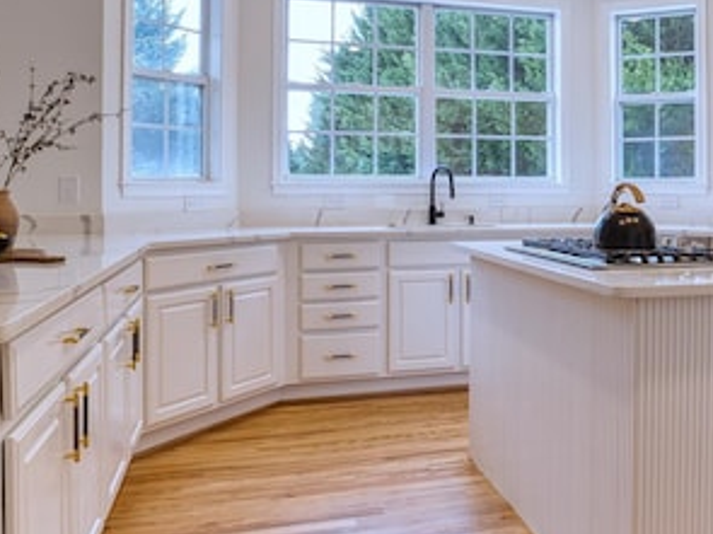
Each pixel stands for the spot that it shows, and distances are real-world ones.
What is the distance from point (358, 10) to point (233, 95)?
3.15 ft

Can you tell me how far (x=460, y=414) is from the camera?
431 cm

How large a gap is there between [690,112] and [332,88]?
7.18ft

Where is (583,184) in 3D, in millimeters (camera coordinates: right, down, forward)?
(1463, -529, 5385)

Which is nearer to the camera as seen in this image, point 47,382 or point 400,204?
point 47,382

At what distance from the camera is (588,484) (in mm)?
2194

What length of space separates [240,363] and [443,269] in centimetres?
123

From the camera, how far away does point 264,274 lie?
435cm

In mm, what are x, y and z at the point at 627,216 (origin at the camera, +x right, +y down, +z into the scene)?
(792, -149, 2430)

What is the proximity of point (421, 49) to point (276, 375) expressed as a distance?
2208mm

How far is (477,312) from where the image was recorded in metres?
3.30

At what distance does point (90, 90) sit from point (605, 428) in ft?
10.0

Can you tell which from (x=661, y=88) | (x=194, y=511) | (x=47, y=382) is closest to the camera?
(x=47, y=382)

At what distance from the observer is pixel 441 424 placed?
13.5 ft

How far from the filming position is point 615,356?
2004mm

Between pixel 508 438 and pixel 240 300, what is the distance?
1705mm

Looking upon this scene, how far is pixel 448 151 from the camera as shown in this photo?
5.35 meters

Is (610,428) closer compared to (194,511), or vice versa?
(610,428)

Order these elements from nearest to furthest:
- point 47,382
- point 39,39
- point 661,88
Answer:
point 47,382 < point 39,39 < point 661,88

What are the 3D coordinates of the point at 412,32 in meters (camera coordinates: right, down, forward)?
(0.36, -1.43, 5.31)

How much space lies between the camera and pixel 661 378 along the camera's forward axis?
1.93 metres

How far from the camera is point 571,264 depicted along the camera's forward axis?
90.3 inches

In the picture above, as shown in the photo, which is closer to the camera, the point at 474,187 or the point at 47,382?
the point at 47,382
